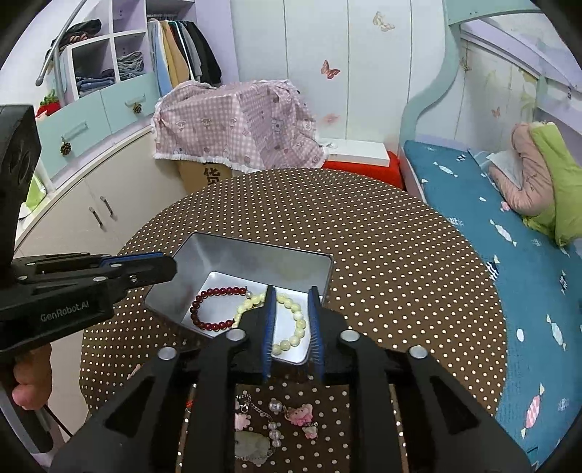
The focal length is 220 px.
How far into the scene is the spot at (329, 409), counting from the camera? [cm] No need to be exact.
14 centimeters
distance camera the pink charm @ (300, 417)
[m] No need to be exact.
0.14 meters
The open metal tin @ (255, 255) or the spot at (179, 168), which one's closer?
the open metal tin @ (255, 255)
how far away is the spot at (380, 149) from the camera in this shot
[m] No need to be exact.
1.27 meters
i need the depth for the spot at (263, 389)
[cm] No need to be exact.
16 centimeters
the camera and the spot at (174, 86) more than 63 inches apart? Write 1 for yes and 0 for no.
0
